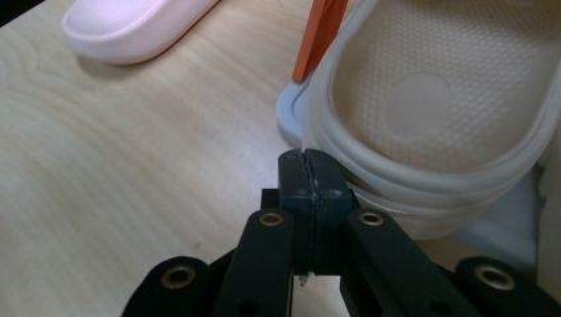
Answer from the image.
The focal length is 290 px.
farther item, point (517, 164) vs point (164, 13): Point (164, 13)
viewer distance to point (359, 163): 9.1 centimetres
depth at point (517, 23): 10.8 centimetres
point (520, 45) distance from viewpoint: 10.3 centimetres
